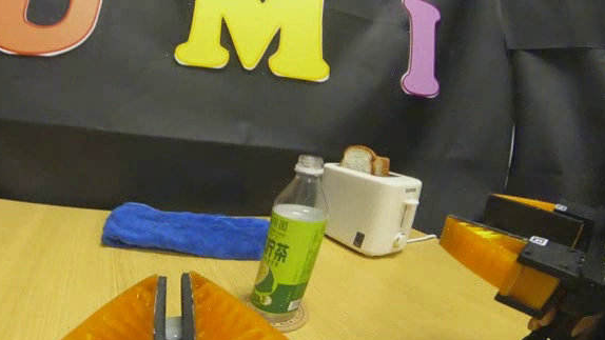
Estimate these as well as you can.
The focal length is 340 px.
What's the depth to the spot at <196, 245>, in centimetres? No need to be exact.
47

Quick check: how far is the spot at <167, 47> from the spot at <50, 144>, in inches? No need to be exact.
12

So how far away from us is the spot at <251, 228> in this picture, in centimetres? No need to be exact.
54

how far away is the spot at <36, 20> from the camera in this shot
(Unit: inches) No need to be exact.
18

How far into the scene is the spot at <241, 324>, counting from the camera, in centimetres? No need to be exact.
10

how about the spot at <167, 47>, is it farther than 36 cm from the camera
yes

